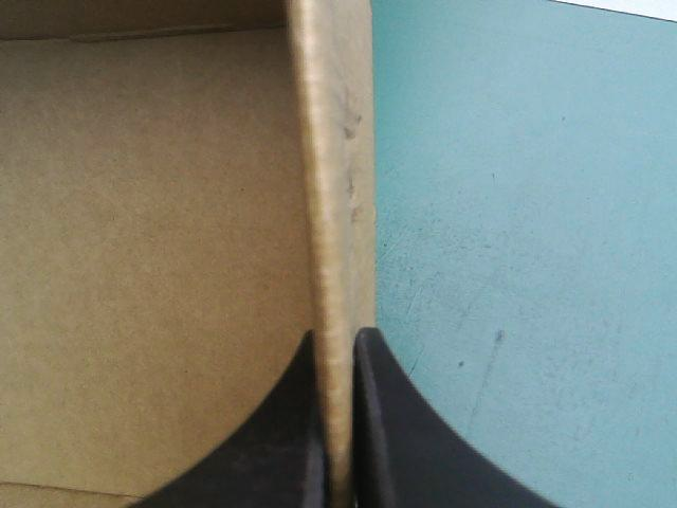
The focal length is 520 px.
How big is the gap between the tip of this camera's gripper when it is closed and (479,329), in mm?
323

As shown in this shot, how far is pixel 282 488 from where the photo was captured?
62 millimetres

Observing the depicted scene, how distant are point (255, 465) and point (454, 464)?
1.02 inches

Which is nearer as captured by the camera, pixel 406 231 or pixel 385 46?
pixel 406 231

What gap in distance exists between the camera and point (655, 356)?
0.40 meters

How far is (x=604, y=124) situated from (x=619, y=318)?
18.0cm

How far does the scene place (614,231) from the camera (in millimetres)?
439

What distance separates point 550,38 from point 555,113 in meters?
0.09

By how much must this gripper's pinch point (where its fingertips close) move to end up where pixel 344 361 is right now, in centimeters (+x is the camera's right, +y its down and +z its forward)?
(0.0, -0.9, -2.9)

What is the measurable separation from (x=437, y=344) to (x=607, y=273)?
15.0 centimetres

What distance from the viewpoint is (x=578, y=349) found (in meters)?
0.41

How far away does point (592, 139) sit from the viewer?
18.71 inches

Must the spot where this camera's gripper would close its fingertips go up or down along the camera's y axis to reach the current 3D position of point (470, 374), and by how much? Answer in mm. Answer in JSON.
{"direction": "down", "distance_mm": 80}

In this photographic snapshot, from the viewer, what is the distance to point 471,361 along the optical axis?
0.41 m

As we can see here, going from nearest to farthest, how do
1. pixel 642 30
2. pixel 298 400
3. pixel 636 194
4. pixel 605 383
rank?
pixel 298 400, pixel 605 383, pixel 636 194, pixel 642 30

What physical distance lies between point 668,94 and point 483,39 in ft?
0.58

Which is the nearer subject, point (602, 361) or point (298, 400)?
point (298, 400)

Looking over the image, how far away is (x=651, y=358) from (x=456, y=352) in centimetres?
14.3

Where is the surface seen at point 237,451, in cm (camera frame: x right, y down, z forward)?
(-1.4, 3.0, 7.2)

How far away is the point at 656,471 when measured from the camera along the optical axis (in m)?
0.37

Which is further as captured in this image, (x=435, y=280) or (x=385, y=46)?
(x=385, y=46)

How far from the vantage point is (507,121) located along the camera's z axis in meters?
0.49

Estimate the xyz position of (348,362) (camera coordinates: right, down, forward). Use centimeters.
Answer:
(0.2, 2.4, 9.5)

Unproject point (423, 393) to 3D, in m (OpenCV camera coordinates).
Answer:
(0.067, 0.127, 0.406)

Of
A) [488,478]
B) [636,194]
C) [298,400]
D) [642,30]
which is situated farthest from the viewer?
[642,30]

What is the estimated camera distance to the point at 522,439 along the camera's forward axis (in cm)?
38.6

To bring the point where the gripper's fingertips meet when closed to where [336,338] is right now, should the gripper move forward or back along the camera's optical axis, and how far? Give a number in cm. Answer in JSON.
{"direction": "back", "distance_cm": 3.1}
